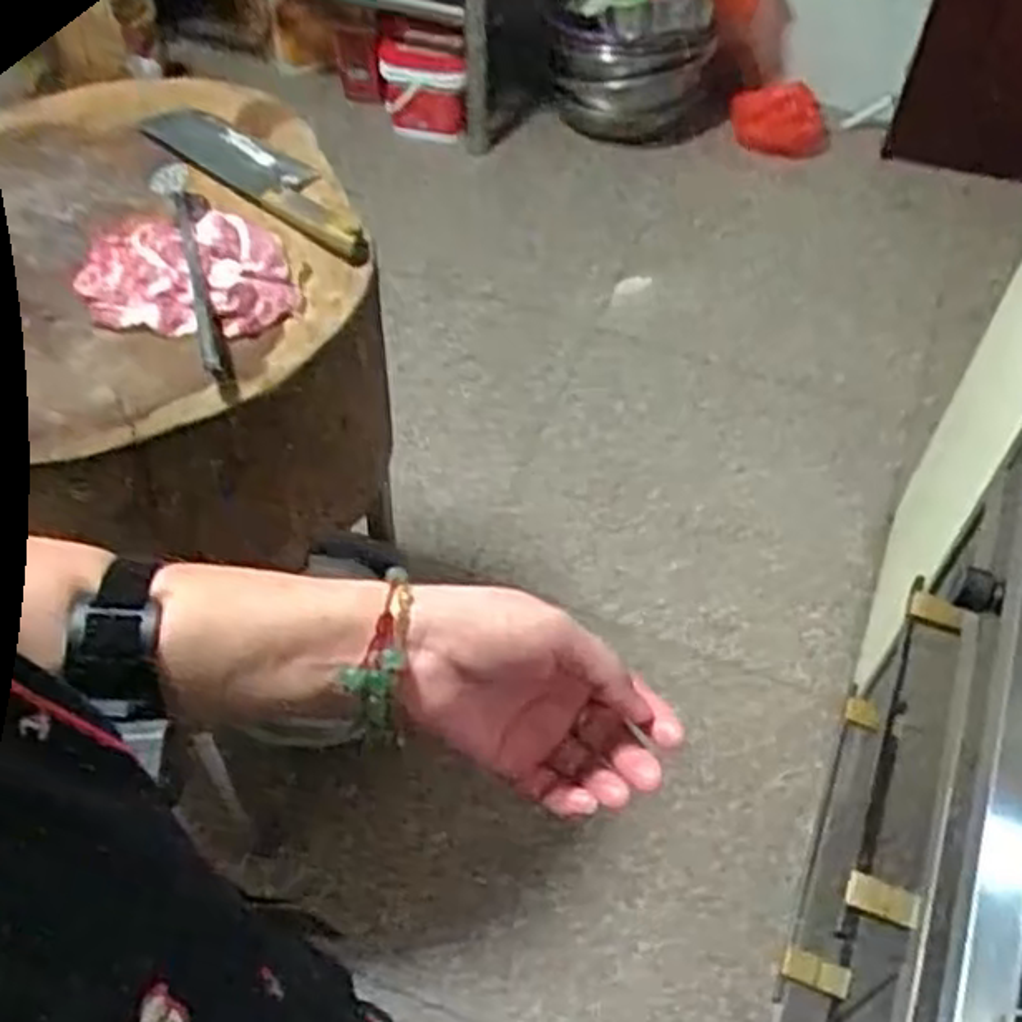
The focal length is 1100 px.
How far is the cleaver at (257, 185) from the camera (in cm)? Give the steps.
Opposite edges: (149, 118), (370, 254)
Real size: about 24.5 cm
Apparent size = sqrt((370 - 149)^2 + (254 - 118)^2) = 259 px
Depth = focal length * real size / apparent size = 1100 * 24.5 / 259 = 104.1 cm
